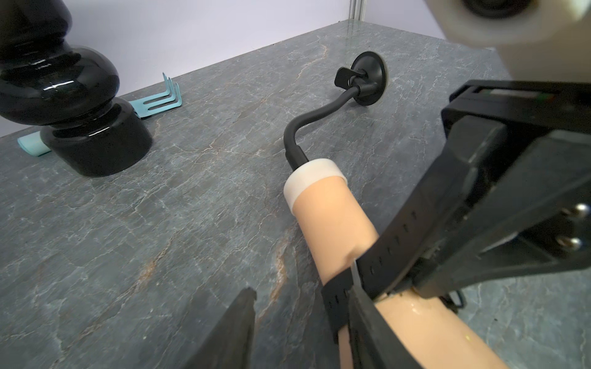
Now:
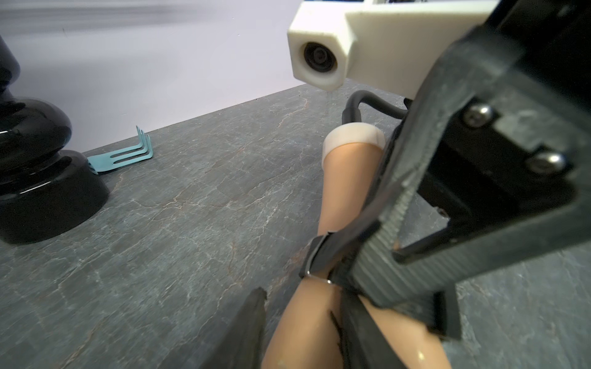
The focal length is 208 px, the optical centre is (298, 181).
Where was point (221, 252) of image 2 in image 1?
[256, 191]
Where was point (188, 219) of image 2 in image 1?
[225, 163]
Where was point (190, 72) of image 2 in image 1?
[207, 12]
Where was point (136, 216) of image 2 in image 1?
[180, 159]
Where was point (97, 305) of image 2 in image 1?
[168, 223]
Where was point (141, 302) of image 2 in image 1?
[201, 223]
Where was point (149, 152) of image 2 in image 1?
[177, 100]
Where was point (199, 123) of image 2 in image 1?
[219, 71]
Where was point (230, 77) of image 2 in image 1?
[247, 18]
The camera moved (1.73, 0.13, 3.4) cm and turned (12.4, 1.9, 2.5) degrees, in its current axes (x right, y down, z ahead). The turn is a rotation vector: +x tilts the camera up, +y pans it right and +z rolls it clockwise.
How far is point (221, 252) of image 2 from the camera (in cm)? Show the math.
Same point in image 1: (256, 191)
Lens distortion: small
Corrected for the turn = (256, 191) rotated by (-12.4, -1.9, -2.5) degrees = (249, 240)
Shift in x = 249 - 221 = 28 px
Pixels from centre = 249 - 298 = -49 px
Depth = (focal length * move right - pixels from centre * move ahead) / shift = (208 * 1.73 - (-49) * 3.4) / 28 = (359.84 - (-166.6)) / 28 = 526.44 / 28 = 18.8 cm
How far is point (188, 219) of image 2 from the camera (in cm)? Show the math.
Same point in image 1: (225, 163)
Lens distortion: small
Corrected for the turn = (225, 163) rotated by (-12.4, -1.9, -2.5) degrees = (217, 212)
Shift in x = 217 - 188 = 29 px
Pixels from centre = 217 - 298 = -81 px
Depth = (focal length * move right - pixels from centre * move ahead) / shift = (208 * 1.73 - (-81) * 3.4) / 29 = (359.84 - (-275.4)) / 29 = 635.24 / 29 = 21.9 cm
